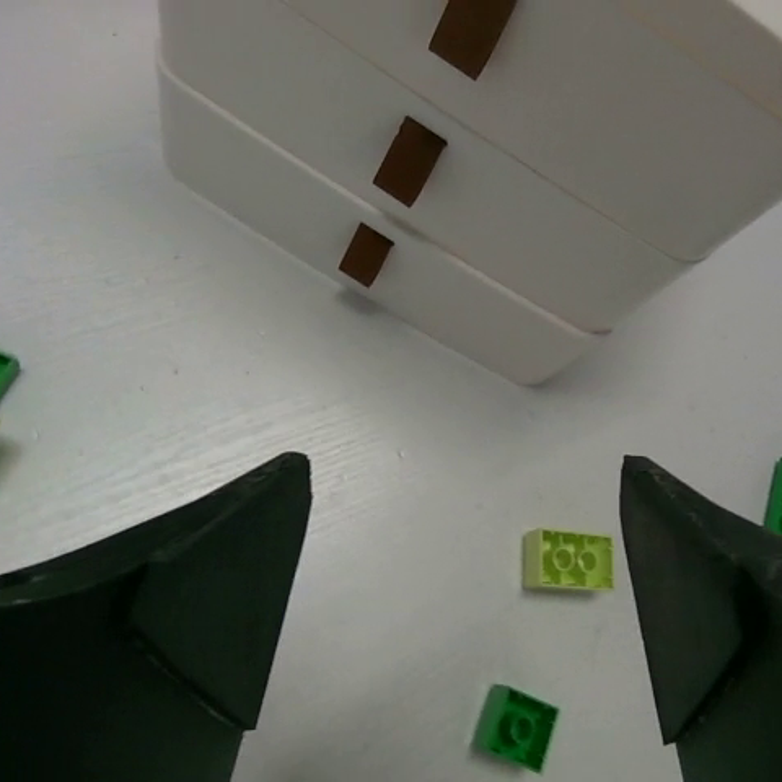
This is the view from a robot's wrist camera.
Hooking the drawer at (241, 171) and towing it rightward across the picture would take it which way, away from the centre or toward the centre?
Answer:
Toward the centre
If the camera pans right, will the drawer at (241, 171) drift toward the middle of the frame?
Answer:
No
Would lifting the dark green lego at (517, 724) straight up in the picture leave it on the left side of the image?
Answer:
No
